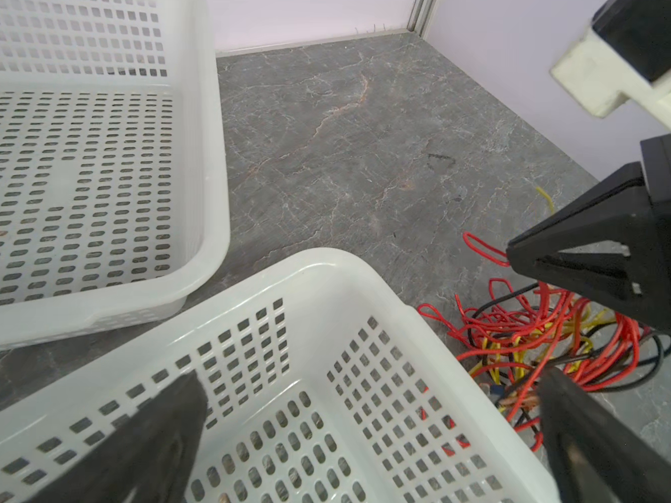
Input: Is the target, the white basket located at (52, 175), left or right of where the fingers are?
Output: left
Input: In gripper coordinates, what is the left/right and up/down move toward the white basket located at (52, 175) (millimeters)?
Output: 273 to the left, 27 down
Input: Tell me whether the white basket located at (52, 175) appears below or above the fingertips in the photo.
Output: above
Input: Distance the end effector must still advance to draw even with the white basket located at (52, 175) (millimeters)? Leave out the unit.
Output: 219
